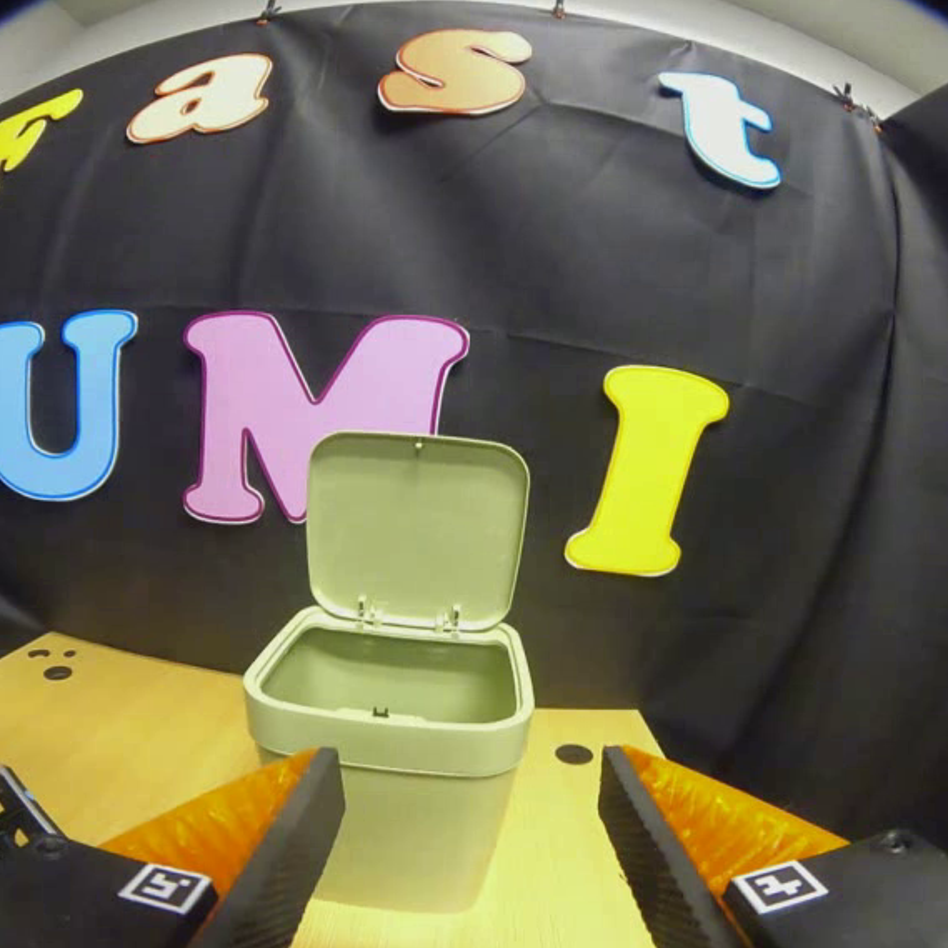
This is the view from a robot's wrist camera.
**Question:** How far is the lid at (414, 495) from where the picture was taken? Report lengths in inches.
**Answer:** 17.8 in

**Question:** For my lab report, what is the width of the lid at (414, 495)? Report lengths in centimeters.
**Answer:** 19.2 cm

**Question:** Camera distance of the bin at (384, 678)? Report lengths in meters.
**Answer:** 0.541 m

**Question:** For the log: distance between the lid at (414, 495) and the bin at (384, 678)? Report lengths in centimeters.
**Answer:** 23.2 cm

